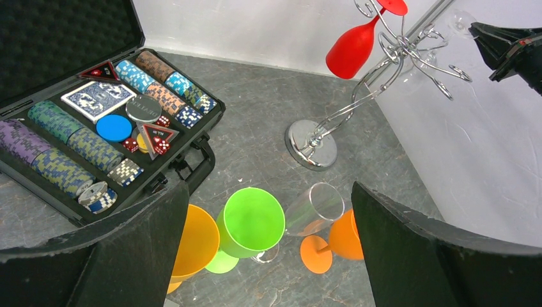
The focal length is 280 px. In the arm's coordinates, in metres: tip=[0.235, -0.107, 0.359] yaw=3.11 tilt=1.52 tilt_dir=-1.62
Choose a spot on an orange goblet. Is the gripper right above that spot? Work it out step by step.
Orange goblet: pixel (345, 243)
Where the gripper would land: (196, 269)
Gap right in the picture ≈ 0.224 m
Gap up in the picture ≈ 0.067 m
Picture right, in the arm's axes = (cos(yaw), sin(yaw)) = (cos(3.11), sin(3.11)) = (-1.000, 0.032)
Picture up, in the arm's axes = (-sin(yaw), cos(yaw)) = (-0.032, -1.000)
Move = gap right · picture right + gap up · picture up = 0.224 · (-1.000, 0.032) + 0.067 · (-0.032, -1.000) = (-0.226, -0.060) m
Target = tip + move = (0.235, -0.107) + (-0.226, -0.060) = (0.009, -0.167) m
Length of the move = √((-0.226)² + (-0.060)²) = 0.234 m
Lined up (within 0.02 m)? 0.234 ≥ 0.02, so no
